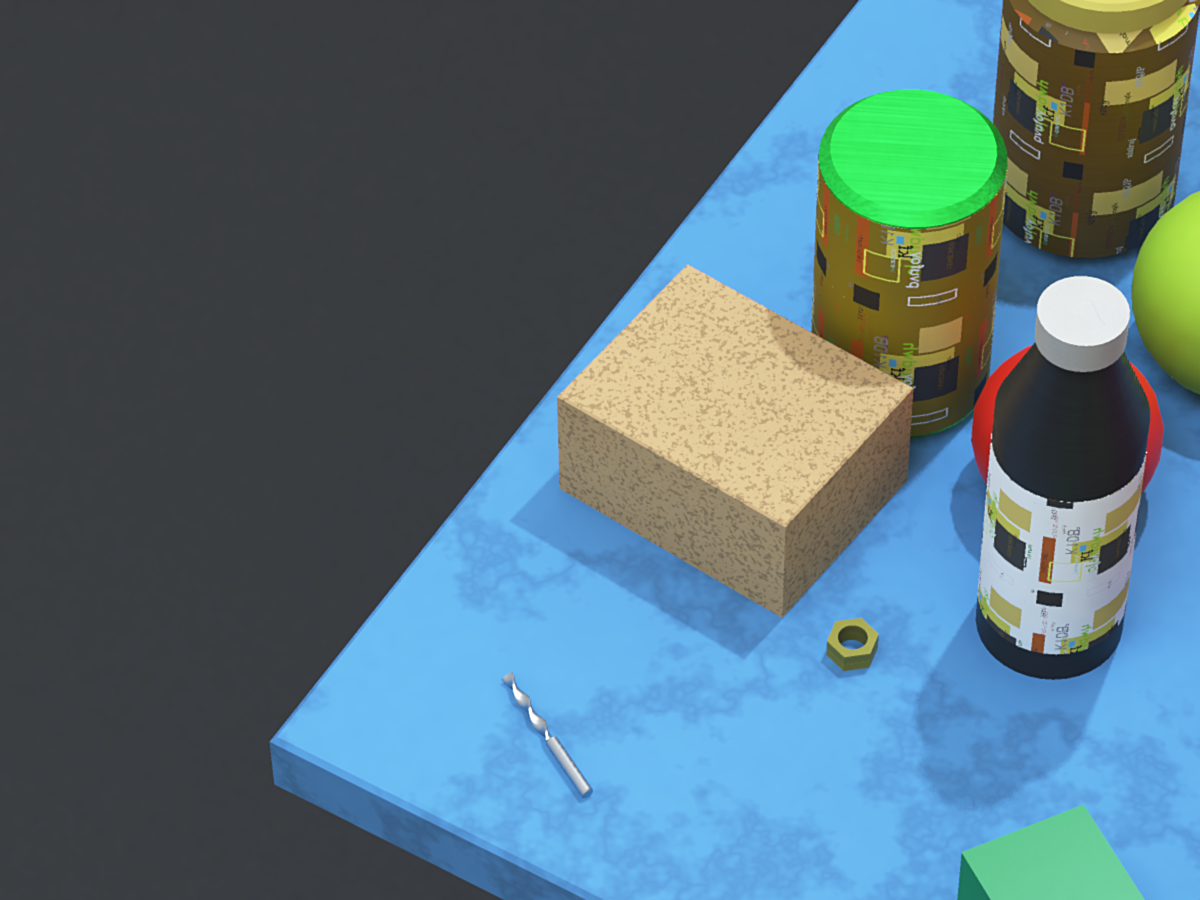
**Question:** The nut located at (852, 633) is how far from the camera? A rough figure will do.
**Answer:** 1.6 meters

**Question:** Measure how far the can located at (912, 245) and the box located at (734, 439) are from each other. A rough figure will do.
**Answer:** 0.1 meters

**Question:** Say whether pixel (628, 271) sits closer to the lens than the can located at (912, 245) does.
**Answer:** No

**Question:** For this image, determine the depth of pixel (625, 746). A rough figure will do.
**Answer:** 1.6 meters

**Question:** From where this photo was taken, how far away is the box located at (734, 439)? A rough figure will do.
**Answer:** 1.6 meters

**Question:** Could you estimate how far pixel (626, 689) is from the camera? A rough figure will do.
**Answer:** 1.6 meters

